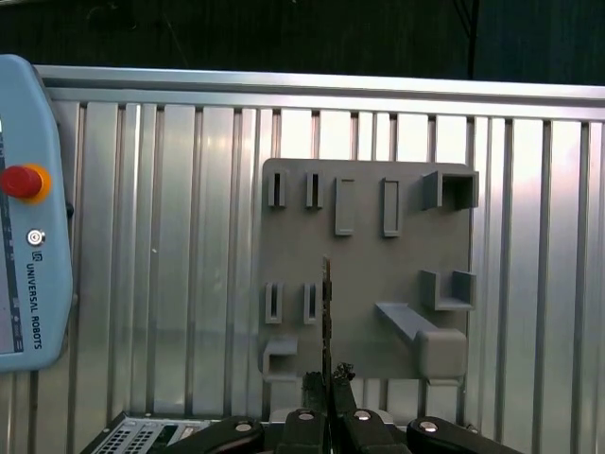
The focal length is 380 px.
<question>Along the viewing direction, how far away is the surface at [142, 135]? No need to be exact.</question>
<answer>38 cm.</answer>
<question>Please tell me the depth of the surface at [233, 256] as seen from the camera. No need to be exact.</question>
<answer>38 cm.</answer>
<question>Tell me how far it is between the surface at [205, 42] and the surface at [233, 256]. No need to be exact.</question>
<answer>104 cm.</answer>
<question>Looking at this photo, what's the depth of the surface at [211, 156]? No need to be exact.</question>
<answer>38 cm.</answer>
<question>how far is the surface at [191, 421] from the surface at [211, 156] in real life
No need to be exact.</question>
<answer>26 cm.</answer>
<question>How far does the surface at [380, 404] lie from the point of view of this shot? No need to be exact.</question>
<answer>38 cm.</answer>
